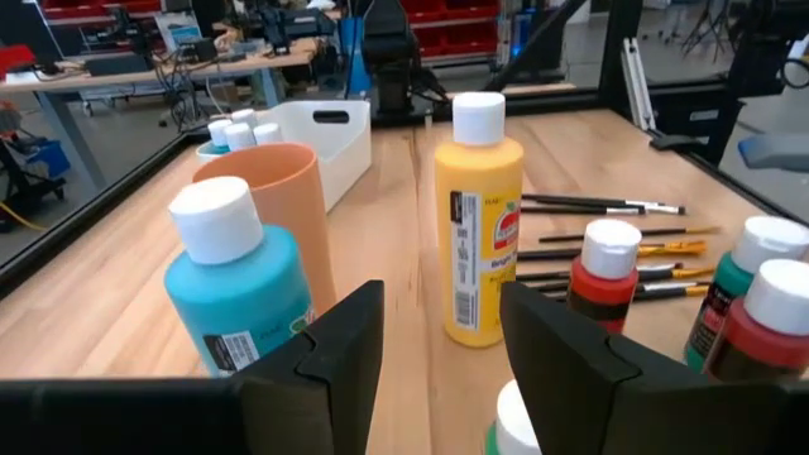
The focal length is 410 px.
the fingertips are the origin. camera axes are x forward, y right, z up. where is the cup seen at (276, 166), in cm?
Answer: (17.6, -10.2, 6.5)
